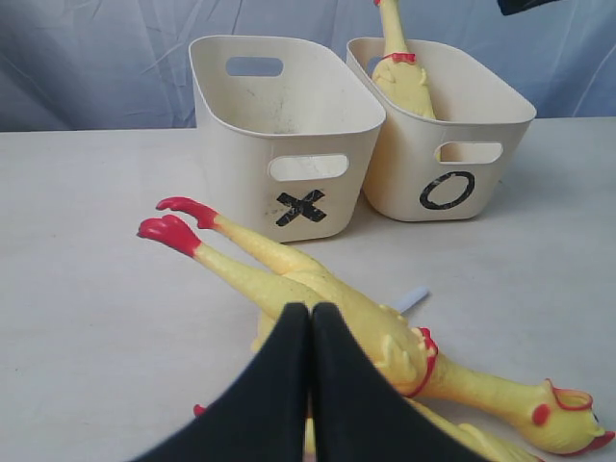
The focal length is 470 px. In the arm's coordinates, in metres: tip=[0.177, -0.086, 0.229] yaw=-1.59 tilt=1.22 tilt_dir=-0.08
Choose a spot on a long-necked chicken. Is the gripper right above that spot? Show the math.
Long-necked chicken: pixel (346, 299)
Where the gripper would land: below the image
Error right in the image ≈ 0.051 m
Error up in the image ≈ 0.136 m
Image right, in the arm's axes = (cos(yaw), sin(yaw)) = (cos(-1.59), sin(-1.59)) = (-0.019, -1.000)
Image up, in the arm's axes = (-sin(yaw), cos(yaw)) = (1.000, -0.019)
Move = error right * image right + error up * image up = 0.051 * (-0.019, -1.000) + 0.136 * (1.000, -0.019) = (0.135, -0.054) m
Goal = tip + move = (0.177, -0.086) + (0.135, -0.054) = (0.312, -0.140) m
Distance to move = sqrt(0.135^2 + (-0.054)^2) = 0.145 m
Lined up (within 0.02 m)? 0.145 >= 0.02, so no
